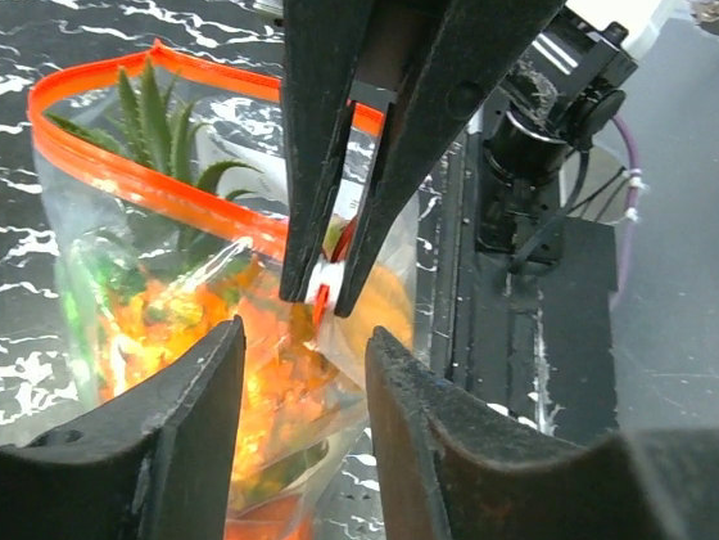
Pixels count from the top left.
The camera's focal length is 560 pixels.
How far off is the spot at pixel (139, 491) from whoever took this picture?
66 millimetres
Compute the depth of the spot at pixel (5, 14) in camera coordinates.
529 millimetres
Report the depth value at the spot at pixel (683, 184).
519 millimetres
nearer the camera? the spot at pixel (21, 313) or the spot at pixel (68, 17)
The spot at pixel (21, 313)
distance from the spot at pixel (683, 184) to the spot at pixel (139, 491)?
561 millimetres
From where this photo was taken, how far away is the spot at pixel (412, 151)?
138 millimetres
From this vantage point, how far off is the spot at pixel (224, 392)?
127 millimetres
